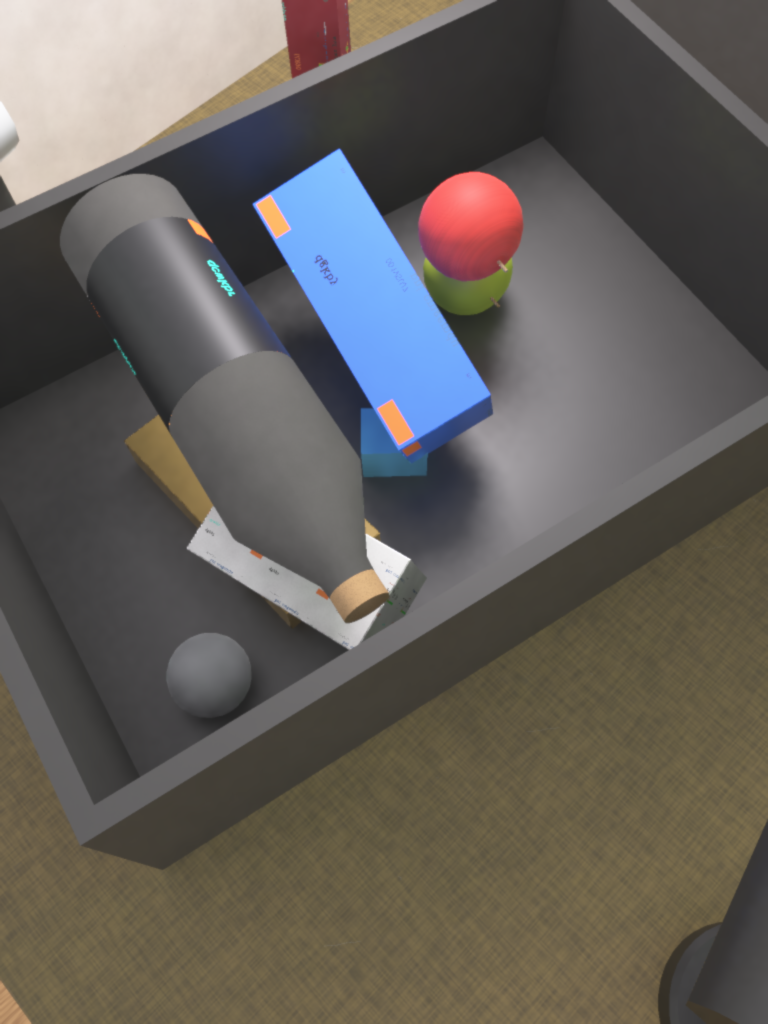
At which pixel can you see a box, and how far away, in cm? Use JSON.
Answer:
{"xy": [375, 307], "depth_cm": 64.4}

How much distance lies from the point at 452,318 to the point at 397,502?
0.18m

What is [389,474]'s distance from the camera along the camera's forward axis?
724 mm

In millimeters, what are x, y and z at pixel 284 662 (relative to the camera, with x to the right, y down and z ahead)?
(-71, 107, 667)

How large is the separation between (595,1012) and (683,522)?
1.043ft

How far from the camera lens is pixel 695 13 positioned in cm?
99.3

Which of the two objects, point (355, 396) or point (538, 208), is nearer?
point (355, 396)

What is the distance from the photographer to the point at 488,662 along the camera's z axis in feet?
2.17

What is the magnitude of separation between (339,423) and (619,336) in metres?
0.24

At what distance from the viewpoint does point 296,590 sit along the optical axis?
1.924 ft

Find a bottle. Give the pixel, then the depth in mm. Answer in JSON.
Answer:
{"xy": [224, 386], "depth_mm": 532}

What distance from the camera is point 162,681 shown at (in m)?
0.66

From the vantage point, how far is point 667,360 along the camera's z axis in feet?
2.51

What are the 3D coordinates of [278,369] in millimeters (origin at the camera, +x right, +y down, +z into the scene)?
(-62, -83, 546)

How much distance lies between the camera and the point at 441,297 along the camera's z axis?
0.75m

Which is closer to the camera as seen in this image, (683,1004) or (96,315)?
(683,1004)

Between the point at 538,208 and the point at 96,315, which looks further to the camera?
the point at 538,208

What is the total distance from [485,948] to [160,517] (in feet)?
1.25

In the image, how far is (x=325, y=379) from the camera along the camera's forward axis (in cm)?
76.6
